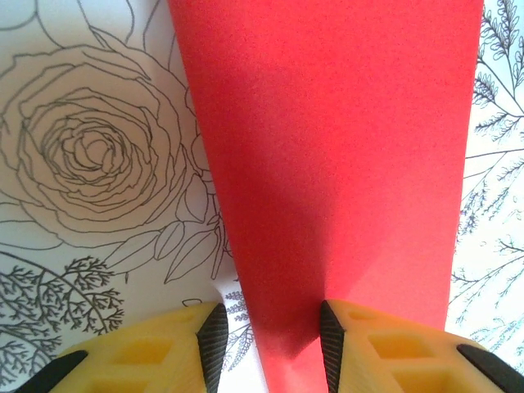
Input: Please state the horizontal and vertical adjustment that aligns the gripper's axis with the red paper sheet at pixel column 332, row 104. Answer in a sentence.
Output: Shift 1.5 centimetres to the right and 5.8 centimetres up.
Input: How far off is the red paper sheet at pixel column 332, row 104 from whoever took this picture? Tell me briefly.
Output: About 8.1 centimetres from the camera.
